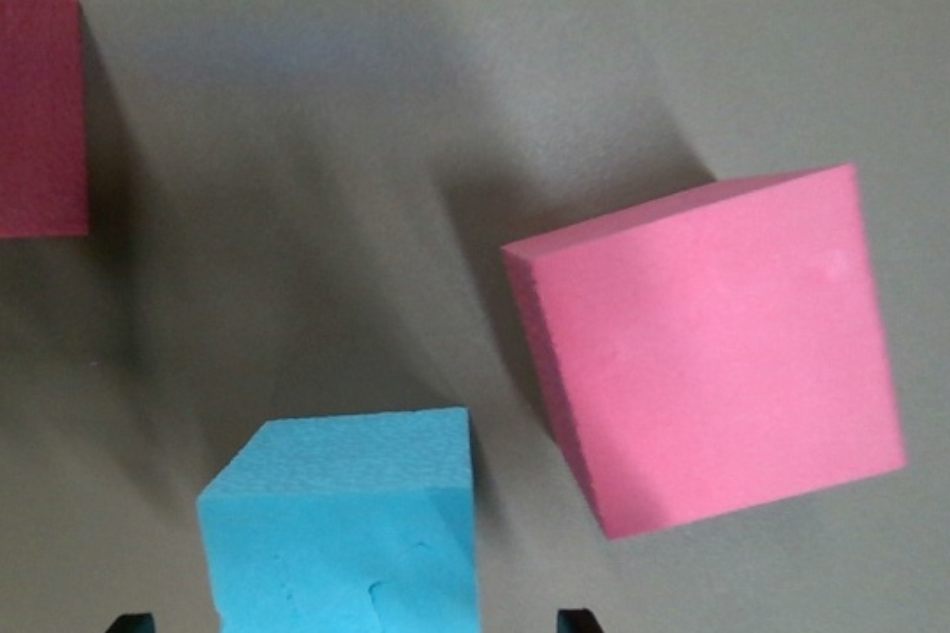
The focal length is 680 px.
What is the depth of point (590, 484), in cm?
13.6
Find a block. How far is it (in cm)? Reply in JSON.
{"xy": [349, 570], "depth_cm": 14.0}
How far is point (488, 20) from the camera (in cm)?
16.7
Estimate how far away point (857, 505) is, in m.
0.189
